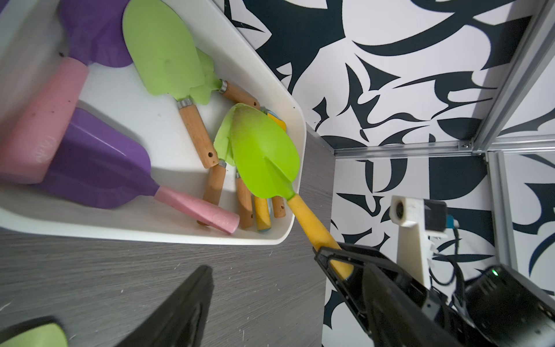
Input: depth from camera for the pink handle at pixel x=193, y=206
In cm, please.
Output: Roughly 22.5 centimetres from the viewpoint.
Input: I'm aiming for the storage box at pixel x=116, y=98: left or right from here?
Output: For the storage box at pixel x=116, y=98, it's left.
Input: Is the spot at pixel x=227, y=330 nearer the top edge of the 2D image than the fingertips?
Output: No.
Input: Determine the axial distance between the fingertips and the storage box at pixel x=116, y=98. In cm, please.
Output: 14.8 centimetres in the pointing direction.
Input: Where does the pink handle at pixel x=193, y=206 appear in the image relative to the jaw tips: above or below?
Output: In the image, the pink handle at pixel x=193, y=206 is above the jaw tips.
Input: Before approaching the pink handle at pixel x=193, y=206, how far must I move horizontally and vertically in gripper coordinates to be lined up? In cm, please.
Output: The alignment correction needed for the pink handle at pixel x=193, y=206 in the tool frame is 10.4 centimetres left and 5.2 centimetres down.
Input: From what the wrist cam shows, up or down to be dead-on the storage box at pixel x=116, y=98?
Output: Looks like up.
